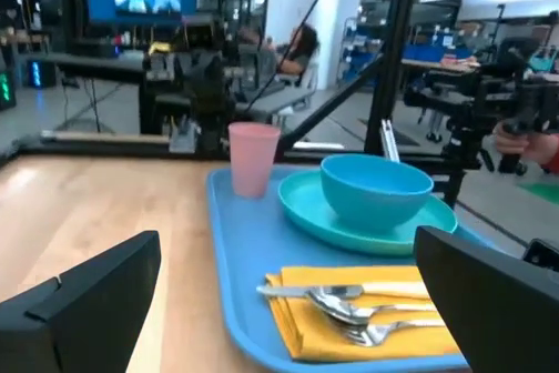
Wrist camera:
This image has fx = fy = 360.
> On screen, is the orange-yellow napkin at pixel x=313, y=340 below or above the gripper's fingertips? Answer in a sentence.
In the camera image, the orange-yellow napkin at pixel x=313, y=340 is below the gripper's fingertips.
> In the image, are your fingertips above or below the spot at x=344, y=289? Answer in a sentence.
The fingertips appear above the spot at x=344, y=289 in the image.
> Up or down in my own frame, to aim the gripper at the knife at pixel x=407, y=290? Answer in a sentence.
To aim directly at the knife at pixel x=407, y=290, the end effector must shift, in its own frame, down.
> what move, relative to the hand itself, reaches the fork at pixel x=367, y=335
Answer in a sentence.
To land the fingertips on the fork at pixel x=367, y=335, translate the gripper 94 mm right, 188 mm down and 157 mm forward.
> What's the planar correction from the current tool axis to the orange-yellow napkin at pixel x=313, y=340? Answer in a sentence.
To point right at the orange-yellow napkin at pixel x=313, y=340, I need to shift 41 mm right and 174 mm down.
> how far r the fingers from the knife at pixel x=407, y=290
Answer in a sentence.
The gap from the gripper tips to the knife at pixel x=407, y=290 is around 327 mm.
